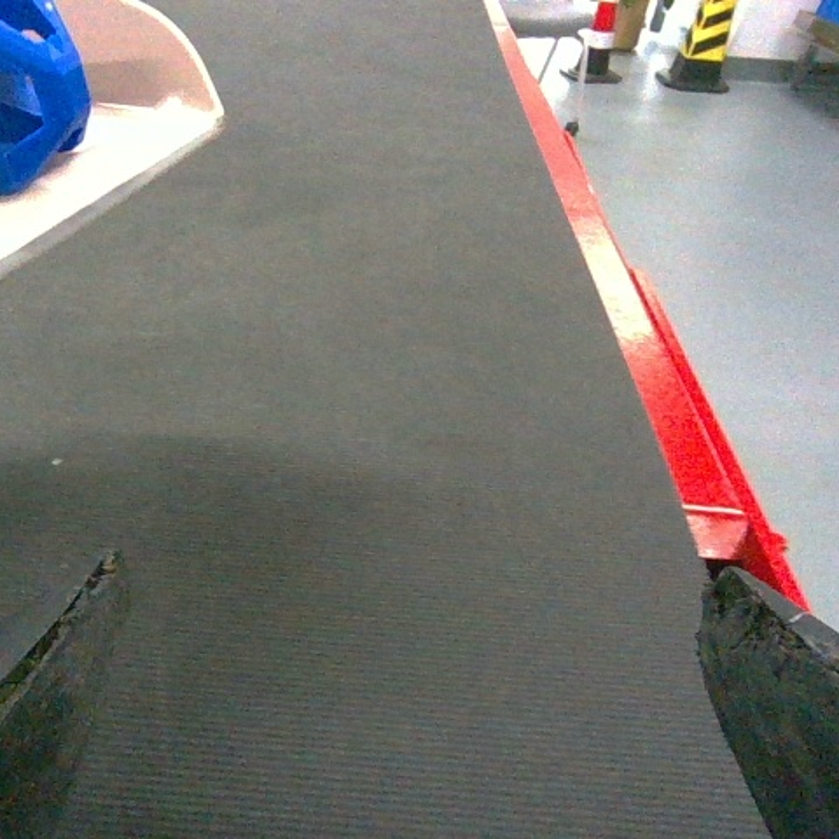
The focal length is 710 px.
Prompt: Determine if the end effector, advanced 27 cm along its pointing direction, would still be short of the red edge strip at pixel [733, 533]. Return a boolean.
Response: false

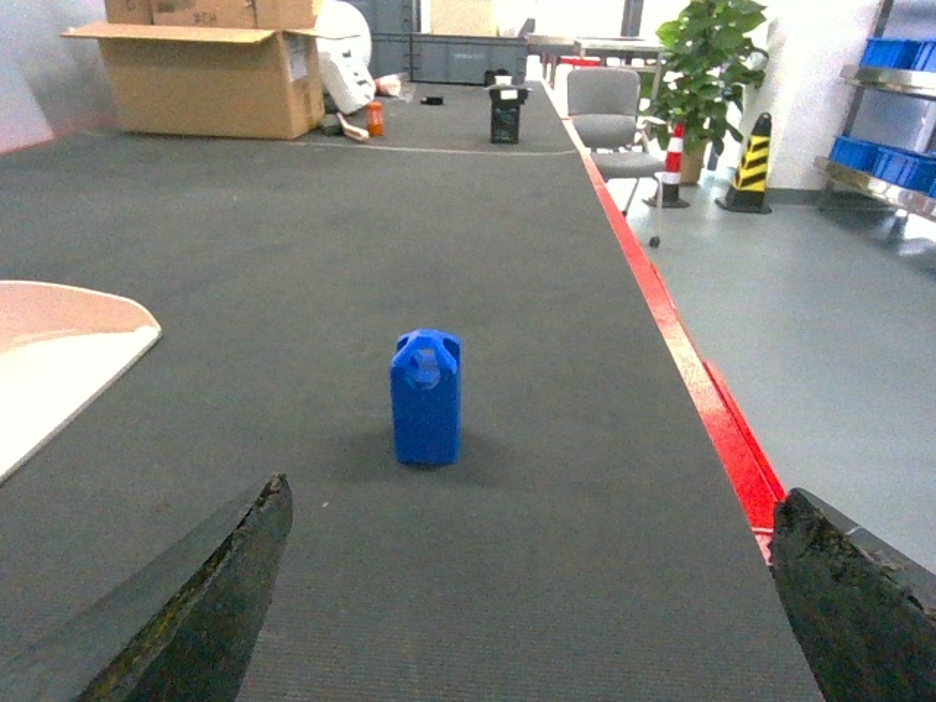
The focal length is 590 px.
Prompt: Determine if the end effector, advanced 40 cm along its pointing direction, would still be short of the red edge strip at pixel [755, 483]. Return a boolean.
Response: false

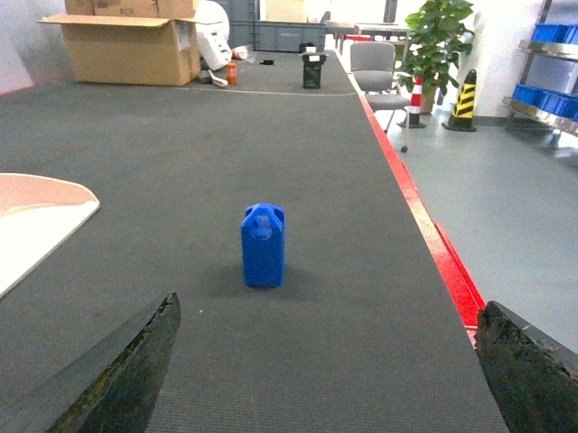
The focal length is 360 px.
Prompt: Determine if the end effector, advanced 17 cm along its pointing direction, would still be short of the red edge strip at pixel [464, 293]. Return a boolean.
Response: true

